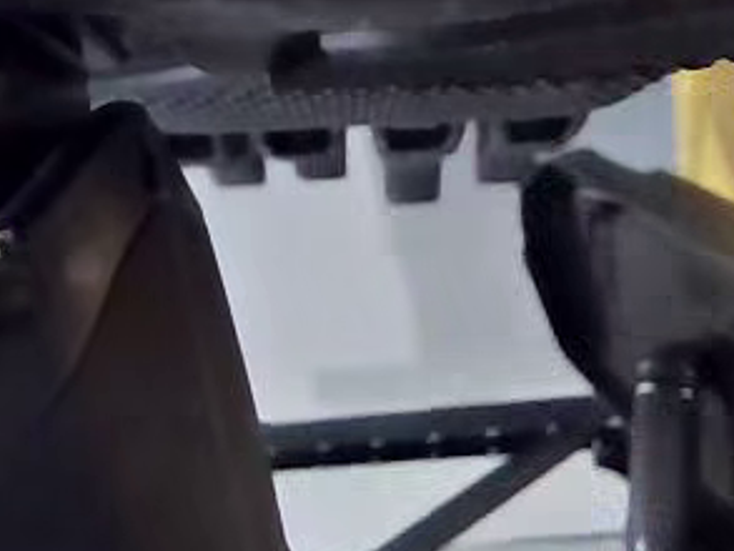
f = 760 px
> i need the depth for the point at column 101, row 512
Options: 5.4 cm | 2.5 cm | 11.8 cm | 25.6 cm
5.4 cm
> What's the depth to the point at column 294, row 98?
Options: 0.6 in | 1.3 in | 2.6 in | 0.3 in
2.6 in
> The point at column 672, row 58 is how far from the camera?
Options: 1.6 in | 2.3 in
2.3 in
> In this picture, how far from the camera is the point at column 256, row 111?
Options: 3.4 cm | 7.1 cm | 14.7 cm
7.1 cm
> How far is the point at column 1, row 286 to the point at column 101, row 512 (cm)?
1.8 cm.
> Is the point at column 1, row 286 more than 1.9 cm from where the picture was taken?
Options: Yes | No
Yes
